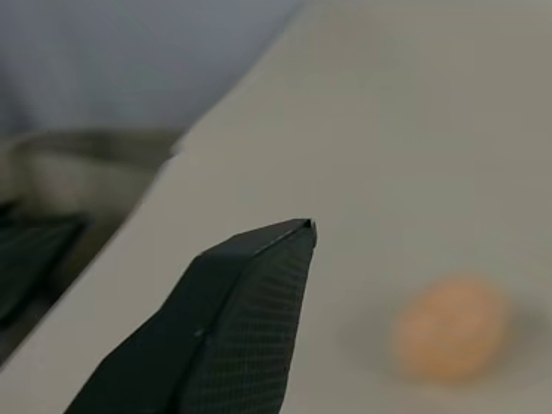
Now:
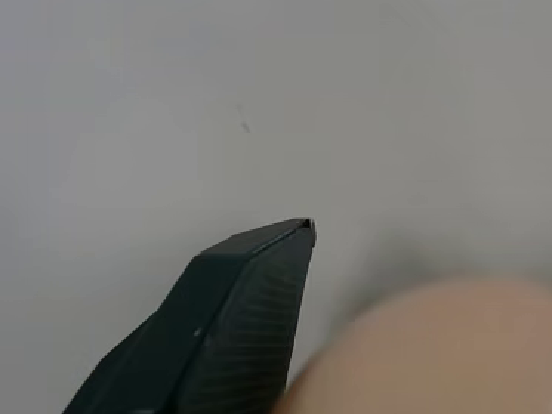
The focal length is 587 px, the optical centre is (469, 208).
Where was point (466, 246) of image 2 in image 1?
[484, 274]
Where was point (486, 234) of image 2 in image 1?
[492, 270]
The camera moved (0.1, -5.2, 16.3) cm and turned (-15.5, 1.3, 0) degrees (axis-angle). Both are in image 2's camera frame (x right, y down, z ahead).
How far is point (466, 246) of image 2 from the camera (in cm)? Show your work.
In image 1: (484, 274)
Lens distortion: small
Corrected for the turn = (484, 274) rotated by (15.5, -1.3, 0) degrees = (471, 114)
Disparity in y = 114 − 246 = -132 px
Pixels from centre = 114 − 208 = -94 px
Depth = (focal length × move down − pixels from centre × move ahead) / disparity = (587 × (-5.2) − (-94) × 16.3) / (-132) = (-3052.4 − (-1532.2)) / (-132) = -1520.2 / (-132) = 11.5 cm
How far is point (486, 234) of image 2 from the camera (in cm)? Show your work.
In image 1: (492, 270)
Lens distortion: small
Corrected for the turn = (492, 270) rotated by (15.5, -1.3, 0) degrees = (479, 110)
Disparity in y = 110 − 234 = -124 px
Pixels from centre = 110 − 208 = -98 px
Depth = (focal length × move down − pixels from centre × move ahead) / disparity = (587 × (-5.2) − (-98) × 16.3) / (-124) = (-3052.4 − (-1597.4)) / (-124) = -1455 / (-124) = 11.7 cm
